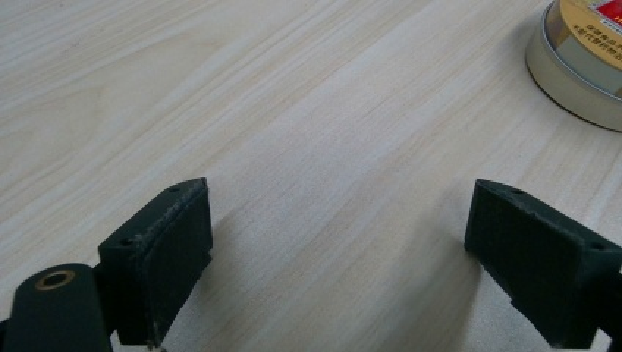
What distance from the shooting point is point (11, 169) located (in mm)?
117

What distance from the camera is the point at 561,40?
4.72 inches

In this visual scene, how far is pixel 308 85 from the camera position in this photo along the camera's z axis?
0.444ft

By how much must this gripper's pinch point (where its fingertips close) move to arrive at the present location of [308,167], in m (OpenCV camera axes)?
(-0.010, -0.011, 0.003)

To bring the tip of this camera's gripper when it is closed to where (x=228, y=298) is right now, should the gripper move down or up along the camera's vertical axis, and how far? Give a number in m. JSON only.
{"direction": "down", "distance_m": 0.030}

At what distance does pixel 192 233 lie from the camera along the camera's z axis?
3.11 inches

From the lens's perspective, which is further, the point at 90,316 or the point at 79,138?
the point at 79,138

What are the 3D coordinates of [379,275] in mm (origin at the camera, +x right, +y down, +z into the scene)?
(21, 31, 99)

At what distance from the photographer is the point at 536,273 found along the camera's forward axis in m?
0.069

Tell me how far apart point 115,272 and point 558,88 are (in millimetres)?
159

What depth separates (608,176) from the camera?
0.377ft

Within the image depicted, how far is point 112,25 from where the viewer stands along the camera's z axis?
0.505 ft

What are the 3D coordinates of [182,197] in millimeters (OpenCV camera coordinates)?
(-32, 5, 78)

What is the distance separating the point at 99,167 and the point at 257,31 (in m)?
0.091

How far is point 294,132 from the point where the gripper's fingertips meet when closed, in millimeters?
31

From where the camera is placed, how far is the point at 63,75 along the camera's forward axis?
0.138 meters

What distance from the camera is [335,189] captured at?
11.3cm

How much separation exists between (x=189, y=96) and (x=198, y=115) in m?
0.012

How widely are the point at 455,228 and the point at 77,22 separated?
0.194 m

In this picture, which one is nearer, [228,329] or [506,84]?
[228,329]

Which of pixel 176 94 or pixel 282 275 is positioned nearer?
pixel 282 275

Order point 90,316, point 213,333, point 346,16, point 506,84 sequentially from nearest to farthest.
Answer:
1. point 90,316
2. point 213,333
3. point 506,84
4. point 346,16

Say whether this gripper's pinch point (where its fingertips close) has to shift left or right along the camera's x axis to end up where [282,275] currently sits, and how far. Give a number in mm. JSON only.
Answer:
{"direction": "left", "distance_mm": 19}

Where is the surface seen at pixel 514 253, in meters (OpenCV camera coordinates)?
(0.048, 0.018, 0.074)

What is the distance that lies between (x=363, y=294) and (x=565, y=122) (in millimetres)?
107

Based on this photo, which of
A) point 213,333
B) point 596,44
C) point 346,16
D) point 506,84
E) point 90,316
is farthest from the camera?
point 346,16

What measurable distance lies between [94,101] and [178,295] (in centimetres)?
10.3
